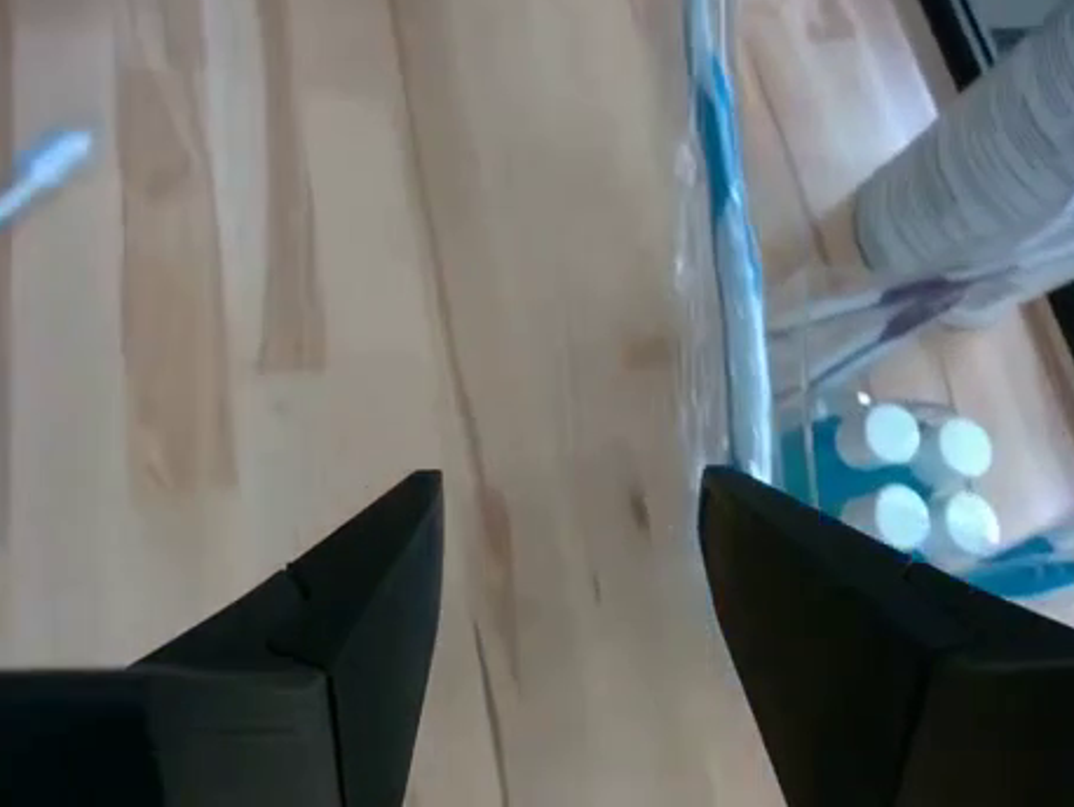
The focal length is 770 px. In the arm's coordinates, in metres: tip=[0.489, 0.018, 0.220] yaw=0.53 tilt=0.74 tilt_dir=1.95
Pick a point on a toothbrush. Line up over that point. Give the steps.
Toothbrush: at (57, 158)
Going straight down, the gripper lands at: (464, 621)
Gap right in the image: about -0.194 m
Gap up in the image: about 0.195 m
Image right, in the arm's axes = (cos(yaw), sin(yaw)) = (cos(0.53), sin(0.53)) = (0.863, 0.506)
Image up, in the arm's axes = (-sin(yaw), cos(yaw)) = (-0.506, 0.863)
Move = gap right * image right + gap up * image up = -0.194 * (0.863, 0.506) + 0.195 * (-0.506, 0.863) = (-0.266, 0.070) m
New position = tip + move = (0.489, 0.018) + (-0.266, 0.070) = (0.223, 0.088) m
Length of the move = sqrt((-0.266)^2 + 0.070^2) = 0.275 m
Lined up before moving (within 0.02 m)? 0.275 >= 0.02, so no
